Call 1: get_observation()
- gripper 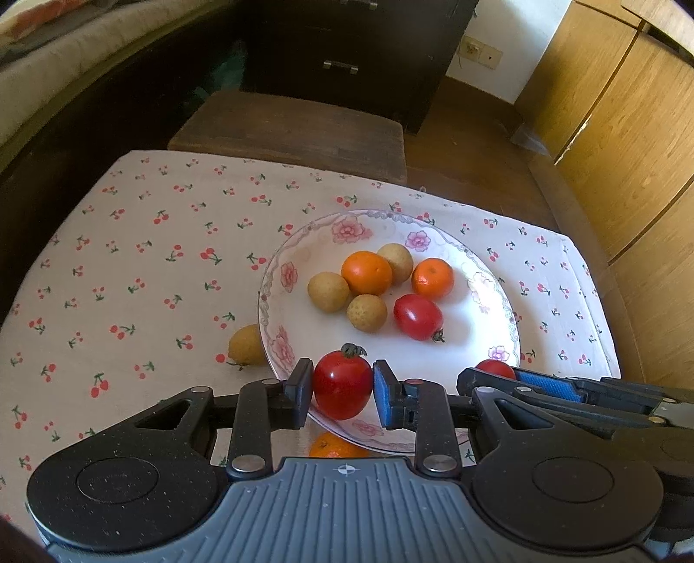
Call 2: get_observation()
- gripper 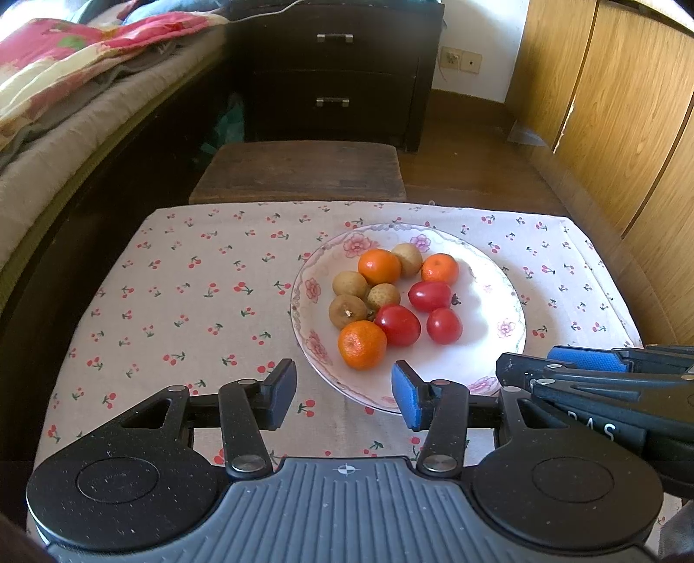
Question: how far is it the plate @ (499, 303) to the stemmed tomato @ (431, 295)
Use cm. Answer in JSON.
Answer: {"result_cm": 6.4}

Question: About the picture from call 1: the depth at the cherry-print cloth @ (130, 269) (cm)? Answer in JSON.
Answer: {"result_cm": 20.8}

